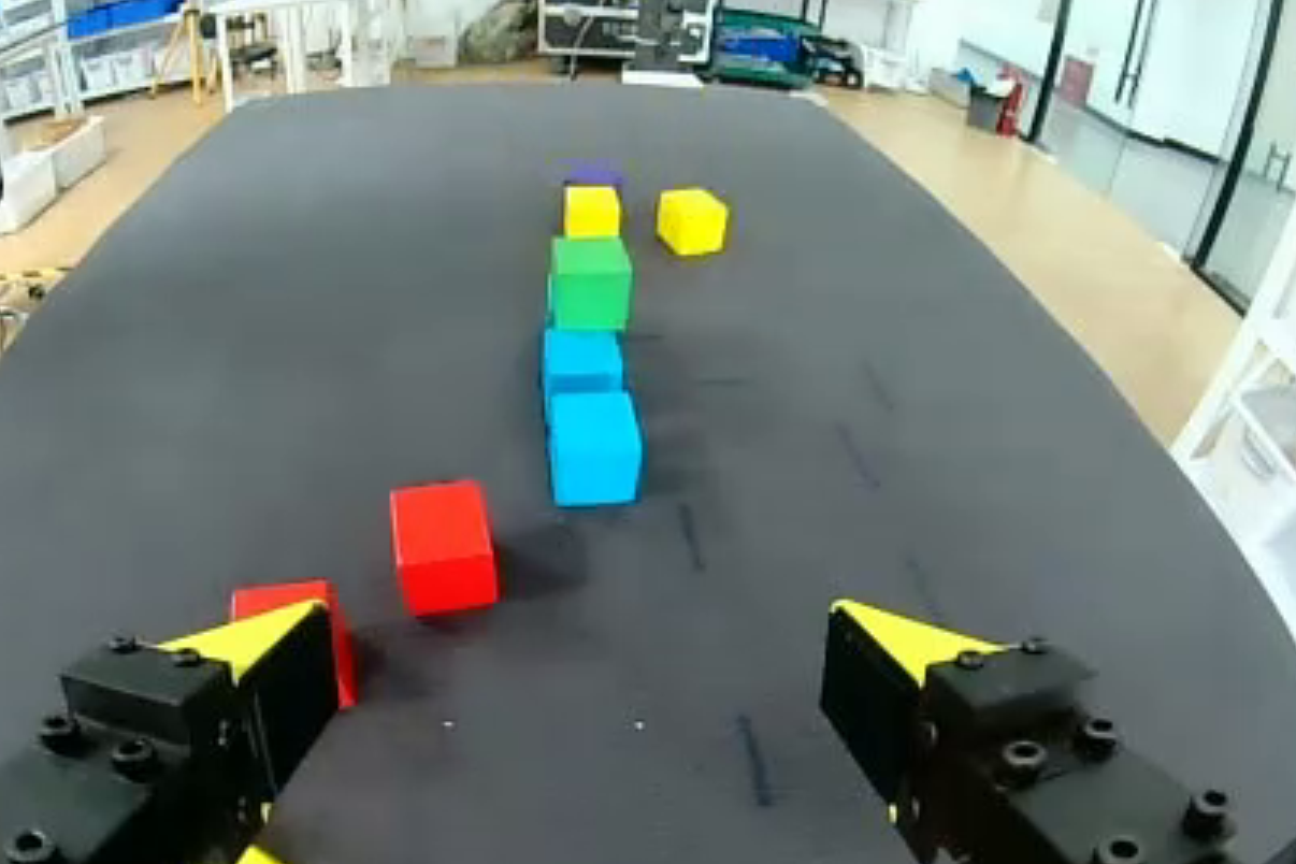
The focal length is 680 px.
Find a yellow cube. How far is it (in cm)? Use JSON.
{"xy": [688, 217], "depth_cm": 39.7}
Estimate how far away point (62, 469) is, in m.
0.235
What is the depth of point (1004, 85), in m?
3.510
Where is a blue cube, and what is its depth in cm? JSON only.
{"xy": [594, 430], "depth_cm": 24.2}
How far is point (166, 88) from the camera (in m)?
3.487
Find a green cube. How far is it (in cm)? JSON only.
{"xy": [588, 269], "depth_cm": 27.3}
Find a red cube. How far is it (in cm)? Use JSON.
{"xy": [436, 523], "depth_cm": 20.3}
